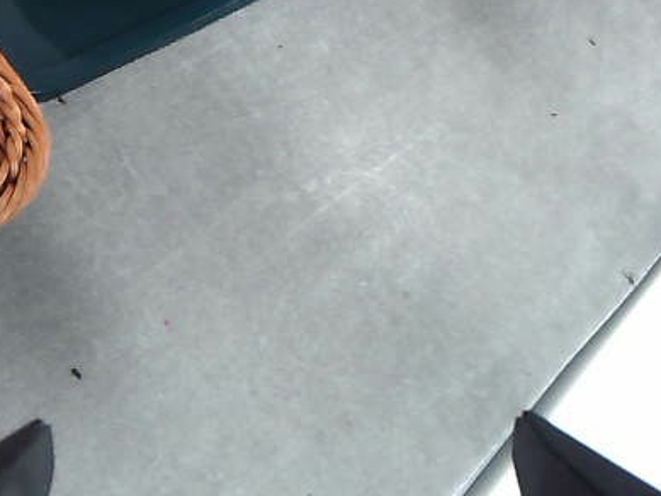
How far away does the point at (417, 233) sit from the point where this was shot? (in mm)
405 millimeters
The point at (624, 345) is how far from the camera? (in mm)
445 millimeters
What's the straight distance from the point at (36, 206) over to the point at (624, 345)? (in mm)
322 millimeters
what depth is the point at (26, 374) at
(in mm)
297 millimeters
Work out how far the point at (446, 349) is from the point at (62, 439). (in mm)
189 millimeters
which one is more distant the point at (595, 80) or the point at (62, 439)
the point at (595, 80)
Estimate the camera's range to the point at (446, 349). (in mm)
390 millimeters
